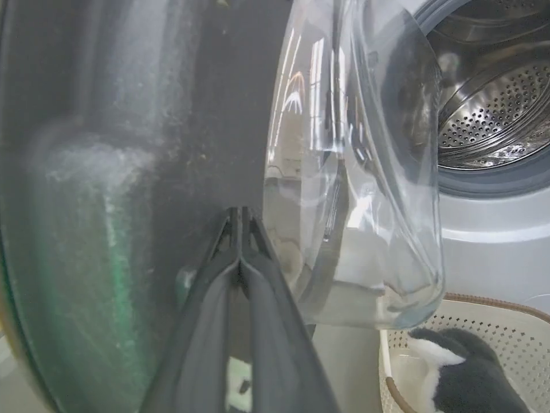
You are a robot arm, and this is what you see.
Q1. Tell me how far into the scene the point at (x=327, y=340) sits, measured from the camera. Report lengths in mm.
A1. 621 millimetres.

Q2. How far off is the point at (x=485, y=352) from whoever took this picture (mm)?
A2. 481 millimetres.

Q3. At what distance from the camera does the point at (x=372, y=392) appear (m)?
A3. 0.527 metres.

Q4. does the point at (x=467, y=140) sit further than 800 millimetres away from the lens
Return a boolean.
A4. False

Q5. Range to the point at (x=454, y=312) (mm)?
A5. 551 millimetres.

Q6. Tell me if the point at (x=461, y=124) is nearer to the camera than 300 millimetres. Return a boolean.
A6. False

